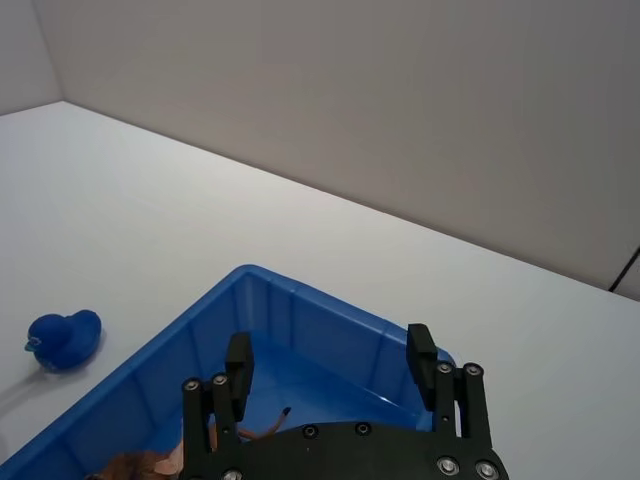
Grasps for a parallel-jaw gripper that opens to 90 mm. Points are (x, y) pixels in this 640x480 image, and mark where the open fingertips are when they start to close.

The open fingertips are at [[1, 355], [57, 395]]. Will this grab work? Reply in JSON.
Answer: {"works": false, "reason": "slips"}

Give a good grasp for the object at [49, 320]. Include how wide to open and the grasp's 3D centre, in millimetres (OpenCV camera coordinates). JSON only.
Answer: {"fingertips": [[13, 379], [118, 311]], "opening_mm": 85, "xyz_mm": [-200, 83, 316]}

